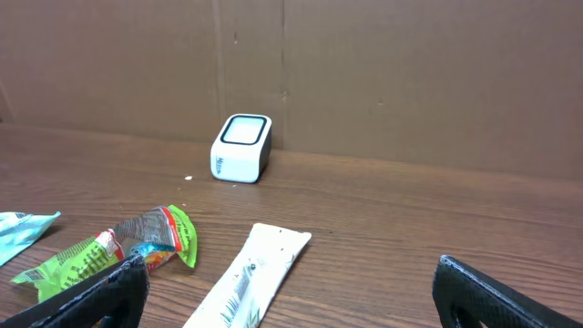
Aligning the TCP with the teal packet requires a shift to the left.
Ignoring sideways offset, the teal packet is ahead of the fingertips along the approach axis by twenty-two centimetres.
